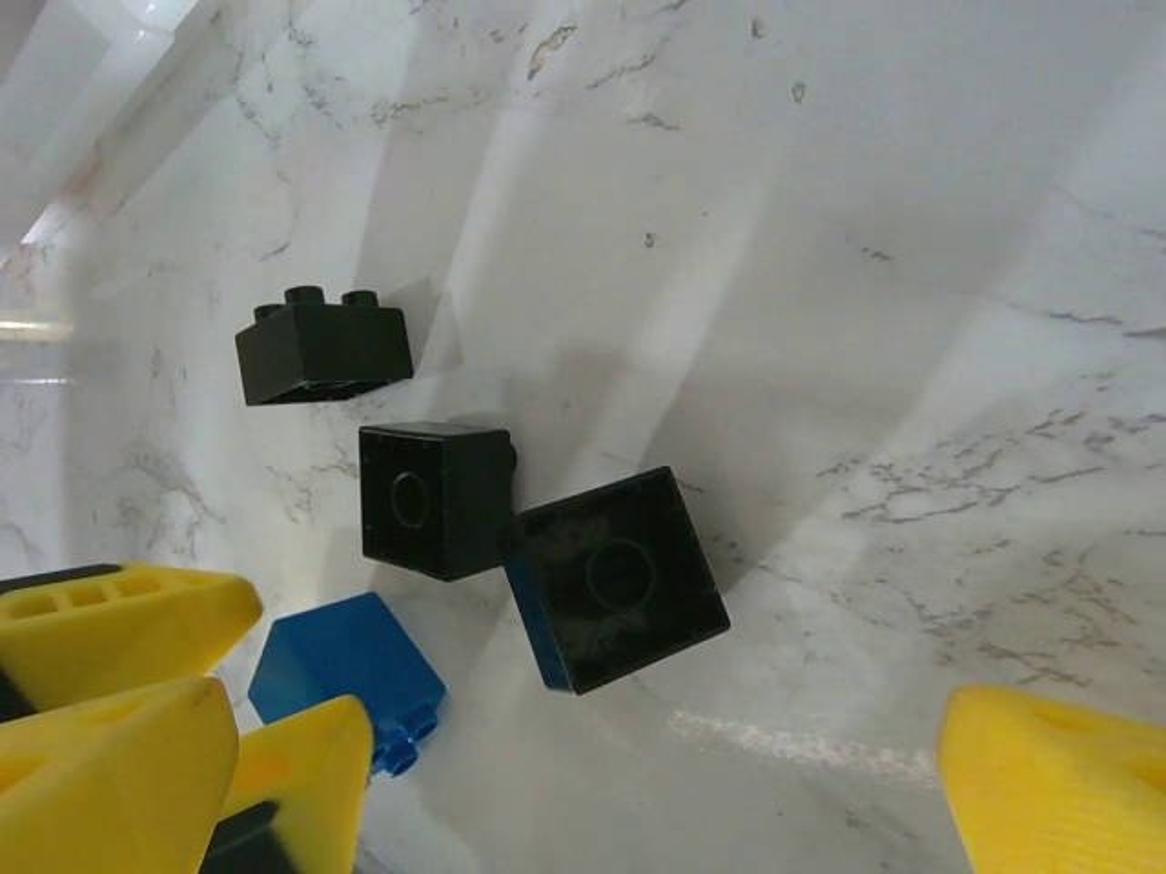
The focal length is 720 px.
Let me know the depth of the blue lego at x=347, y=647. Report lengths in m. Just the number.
0.194

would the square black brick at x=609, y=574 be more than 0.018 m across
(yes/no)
Yes.

